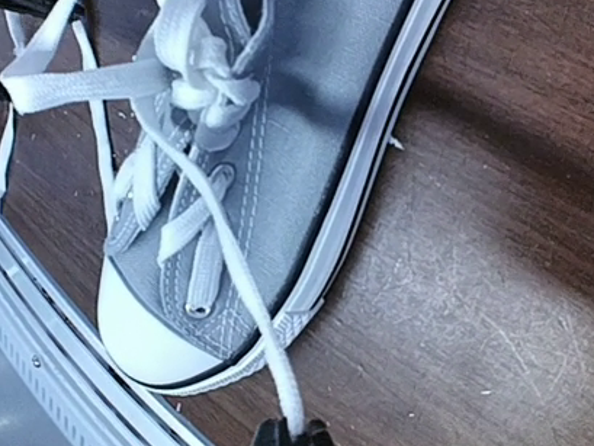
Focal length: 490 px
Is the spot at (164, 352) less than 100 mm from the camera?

No

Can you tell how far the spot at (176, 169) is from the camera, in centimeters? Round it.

The spot at (176, 169) sits about 15 cm away.

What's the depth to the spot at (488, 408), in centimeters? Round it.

The depth is 16 cm.

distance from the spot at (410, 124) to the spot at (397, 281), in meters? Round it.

I'd say 0.05 m.

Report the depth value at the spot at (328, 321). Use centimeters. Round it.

Somewhere near 19 cm.

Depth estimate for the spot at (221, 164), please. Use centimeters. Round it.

The camera is 15 cm from the spot at (221, 164).

